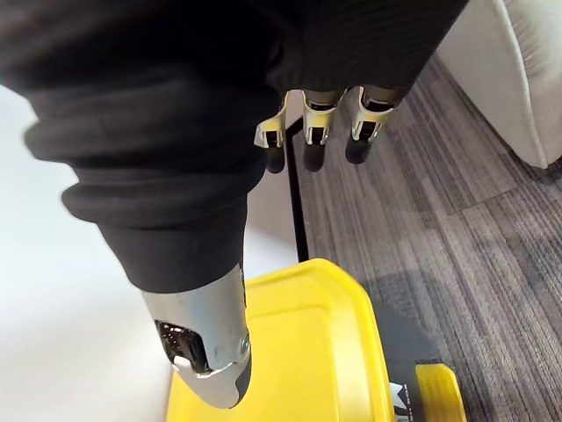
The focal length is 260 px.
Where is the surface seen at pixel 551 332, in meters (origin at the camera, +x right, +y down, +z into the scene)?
(0.466, 0.186, 0.429)

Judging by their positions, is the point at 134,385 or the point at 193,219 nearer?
the point at 193,219

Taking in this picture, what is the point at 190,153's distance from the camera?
4.9 cm

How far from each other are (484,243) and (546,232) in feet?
0.324

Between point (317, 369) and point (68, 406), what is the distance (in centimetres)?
33.4

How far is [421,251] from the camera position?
62.9 centimetres

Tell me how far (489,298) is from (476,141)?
36.7 cm

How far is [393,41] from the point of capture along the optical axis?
0.061 metres

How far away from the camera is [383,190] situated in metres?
0.764

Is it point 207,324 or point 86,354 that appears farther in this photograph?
point 86,354

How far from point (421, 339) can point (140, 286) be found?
0.643 m

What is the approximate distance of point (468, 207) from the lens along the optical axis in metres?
0.595

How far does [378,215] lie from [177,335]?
0.746 m

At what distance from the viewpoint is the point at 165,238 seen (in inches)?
2.25

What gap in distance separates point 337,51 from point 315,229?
841 mm

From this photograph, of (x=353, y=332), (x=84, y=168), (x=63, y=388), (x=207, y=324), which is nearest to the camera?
(x=84, y=168)

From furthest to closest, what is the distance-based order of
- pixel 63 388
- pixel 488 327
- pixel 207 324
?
pixel 488 327 > pixel 63 388 > pixel 207 324

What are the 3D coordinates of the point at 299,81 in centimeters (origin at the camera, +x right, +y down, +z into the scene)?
(0.7, -3.9, 7.3)

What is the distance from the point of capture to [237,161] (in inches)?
2.24

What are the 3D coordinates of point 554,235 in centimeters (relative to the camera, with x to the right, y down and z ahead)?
(51.4, 2.5, 47.3)

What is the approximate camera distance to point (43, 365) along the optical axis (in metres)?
0.335

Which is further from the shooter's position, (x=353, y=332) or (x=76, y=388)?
(x=76, y=388)

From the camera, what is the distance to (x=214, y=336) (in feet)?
0.254
